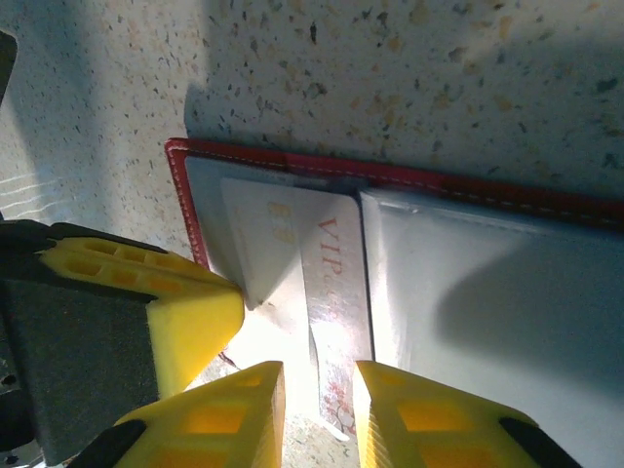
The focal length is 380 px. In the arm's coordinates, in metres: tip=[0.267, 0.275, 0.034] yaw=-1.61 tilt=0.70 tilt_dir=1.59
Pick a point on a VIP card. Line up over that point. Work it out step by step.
VIP card: at (336, 263)
Going straight down, the gripper lands at: (365, 334)
Offset right in the image ≈ -0.010 m
Offset up in the image ≈ 0.020 m
Image right, in the arm's axes = (cos(yaw), sin(yaw)) = (cos(-1.61), sin(-1.61)) = (-0.039, -0.999)
Image up, in the arm's axes = (-sin(yaw), cos(yaw)) = (0.999, -0.039)
Move = offset right · image right + offset up · image up = -0.010 · (-0.039, -0.999) + 0.020 · (0.999, -0.039) = (0.020, 0.009) m
Target = tip + move = (0.267, 0.275) + (0.020, 0.009) = (0.287, 0.284) m
Distance to move = √(0.020² + 0.009²) = 0.022 m
Lined up to begin with (within 0.02 m)? 0.022 ≥ 0.02, so no
